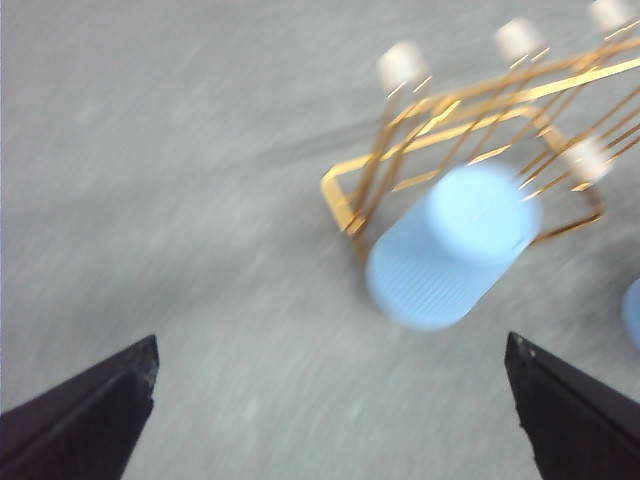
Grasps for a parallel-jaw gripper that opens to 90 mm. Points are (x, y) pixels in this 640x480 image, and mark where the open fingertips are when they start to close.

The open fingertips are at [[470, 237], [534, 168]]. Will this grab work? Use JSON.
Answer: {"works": false, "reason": "finger_hits_object"}

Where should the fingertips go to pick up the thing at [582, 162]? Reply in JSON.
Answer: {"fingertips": [[535, 155], [588, 206]]}

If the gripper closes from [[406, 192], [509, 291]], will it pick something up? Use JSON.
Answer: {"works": true}

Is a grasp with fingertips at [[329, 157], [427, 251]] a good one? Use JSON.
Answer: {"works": false, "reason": "finger_hits_object"}

